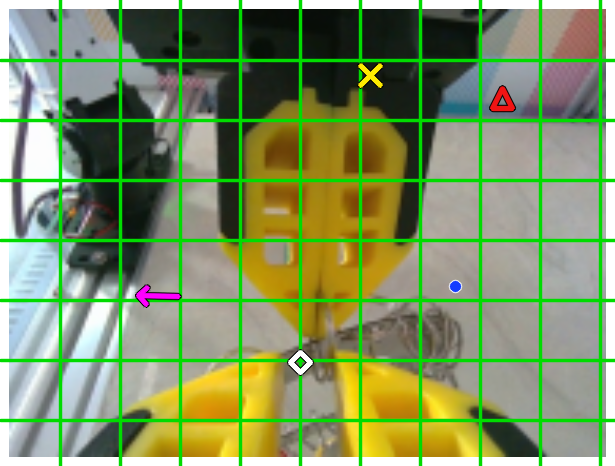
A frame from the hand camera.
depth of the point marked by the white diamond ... 10.6 centimetres.
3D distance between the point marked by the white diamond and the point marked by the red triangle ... 76.8 centimetres.
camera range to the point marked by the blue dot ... 38.9 centimetres.
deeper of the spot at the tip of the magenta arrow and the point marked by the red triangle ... The point marked by the red triangle.
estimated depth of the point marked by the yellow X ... 8.2 centimetres.
